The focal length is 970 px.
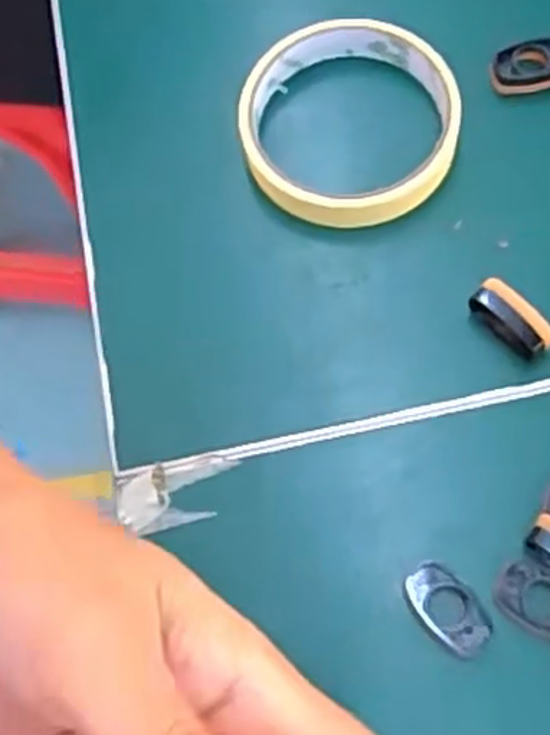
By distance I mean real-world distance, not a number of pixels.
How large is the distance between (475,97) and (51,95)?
0.418 metres

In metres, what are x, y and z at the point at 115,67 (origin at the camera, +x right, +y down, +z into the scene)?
(-0.073, -0.138, 0.447)

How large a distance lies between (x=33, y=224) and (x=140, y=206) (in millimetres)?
943

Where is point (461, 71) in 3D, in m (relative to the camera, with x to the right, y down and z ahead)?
(0.077, -0.122, 0.390)

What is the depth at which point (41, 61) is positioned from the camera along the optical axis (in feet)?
2.236

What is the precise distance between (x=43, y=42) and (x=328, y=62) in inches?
13.13

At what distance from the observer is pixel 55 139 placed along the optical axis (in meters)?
0.821

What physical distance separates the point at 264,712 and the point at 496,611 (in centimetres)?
14.9

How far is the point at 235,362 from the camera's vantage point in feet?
1.219

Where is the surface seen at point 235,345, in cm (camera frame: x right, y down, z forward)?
(-1.5, -0.9, 37.4)

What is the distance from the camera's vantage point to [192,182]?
396mm

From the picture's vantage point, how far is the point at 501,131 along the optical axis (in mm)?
390

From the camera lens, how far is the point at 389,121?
1.316ft

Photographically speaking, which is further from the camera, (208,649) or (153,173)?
(153,173)

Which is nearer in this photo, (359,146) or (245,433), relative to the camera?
(245,433)

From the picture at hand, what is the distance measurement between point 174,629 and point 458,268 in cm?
21.2

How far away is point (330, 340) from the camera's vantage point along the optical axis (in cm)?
36.5

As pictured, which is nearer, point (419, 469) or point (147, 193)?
point (419, 469)

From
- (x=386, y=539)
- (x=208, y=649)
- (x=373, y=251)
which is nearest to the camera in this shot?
(x=208, y=649)

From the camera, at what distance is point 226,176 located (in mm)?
389

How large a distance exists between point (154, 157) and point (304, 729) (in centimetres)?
26.6

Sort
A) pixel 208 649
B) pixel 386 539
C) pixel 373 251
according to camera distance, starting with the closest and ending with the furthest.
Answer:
pixel 208 649
pixel 386 539
pixel 373 251

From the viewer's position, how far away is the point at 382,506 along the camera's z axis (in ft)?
1.120
